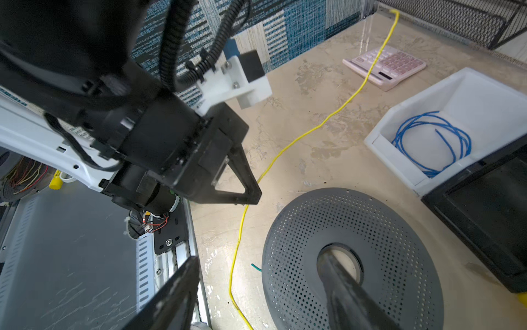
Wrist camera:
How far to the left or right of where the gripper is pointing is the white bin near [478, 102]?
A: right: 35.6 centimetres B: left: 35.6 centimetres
A: right: 35.6 centimetres
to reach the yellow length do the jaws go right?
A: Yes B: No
A: Yes
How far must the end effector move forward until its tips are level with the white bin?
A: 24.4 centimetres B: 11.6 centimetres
A: 24.4 centimetres
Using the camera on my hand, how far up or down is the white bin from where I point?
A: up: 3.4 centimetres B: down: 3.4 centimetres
A: up: 3.4 centimetres
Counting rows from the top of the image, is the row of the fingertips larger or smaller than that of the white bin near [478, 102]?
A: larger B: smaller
A: larger
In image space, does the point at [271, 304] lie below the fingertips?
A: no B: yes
B: yes
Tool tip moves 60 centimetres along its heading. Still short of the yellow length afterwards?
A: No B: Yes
A: No
